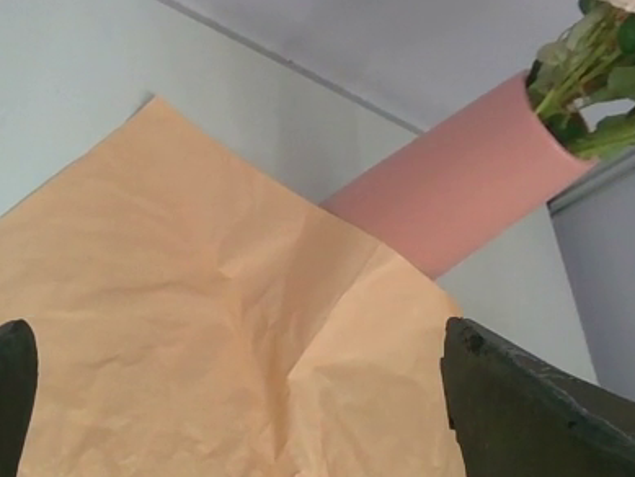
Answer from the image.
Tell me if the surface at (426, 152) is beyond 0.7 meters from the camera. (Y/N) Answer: N
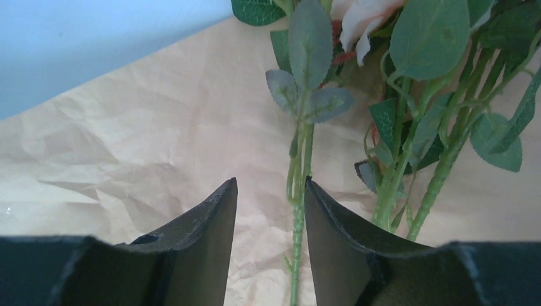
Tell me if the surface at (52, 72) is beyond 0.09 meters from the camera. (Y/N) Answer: Y
